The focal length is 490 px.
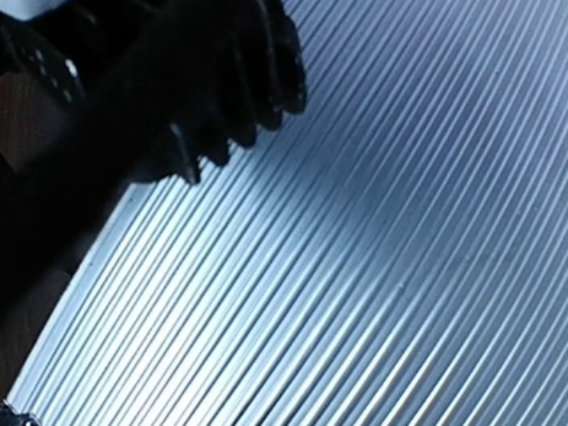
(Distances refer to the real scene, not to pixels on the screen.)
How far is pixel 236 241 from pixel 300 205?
0.017 metres

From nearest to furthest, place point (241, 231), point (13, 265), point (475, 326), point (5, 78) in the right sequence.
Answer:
point (13, 265)
point (475, 326)
point (241, 231)
point (5, 78)

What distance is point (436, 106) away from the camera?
10.9 centimetres

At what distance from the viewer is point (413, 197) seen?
10.6cm

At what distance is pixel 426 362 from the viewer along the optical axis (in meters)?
0.096

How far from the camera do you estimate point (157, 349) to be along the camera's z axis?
11.4cm

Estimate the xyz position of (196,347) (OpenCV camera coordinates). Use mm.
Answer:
(-20, 31, 111)

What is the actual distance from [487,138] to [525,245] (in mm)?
25

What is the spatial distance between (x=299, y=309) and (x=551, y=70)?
0.083 m

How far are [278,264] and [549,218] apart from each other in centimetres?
6.1

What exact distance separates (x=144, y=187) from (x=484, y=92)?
0.293ft

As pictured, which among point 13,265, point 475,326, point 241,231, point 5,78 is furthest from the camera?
point 5,78

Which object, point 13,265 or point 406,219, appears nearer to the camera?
point 13,265

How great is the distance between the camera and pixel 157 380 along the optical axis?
0.112 m

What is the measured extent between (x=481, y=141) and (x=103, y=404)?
112mm

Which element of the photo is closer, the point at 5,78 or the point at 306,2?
the point at 306,2

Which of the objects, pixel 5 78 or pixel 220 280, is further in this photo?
pixel 5 78

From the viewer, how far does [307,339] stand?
0.342 ft

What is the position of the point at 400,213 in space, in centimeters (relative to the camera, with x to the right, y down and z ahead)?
(2.5, 0.0, 10.6)

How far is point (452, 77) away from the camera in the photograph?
0.362ft

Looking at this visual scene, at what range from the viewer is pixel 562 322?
0.089 metres

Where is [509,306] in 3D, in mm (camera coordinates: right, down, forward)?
(47, 19, 94)

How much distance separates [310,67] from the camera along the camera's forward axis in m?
0.122
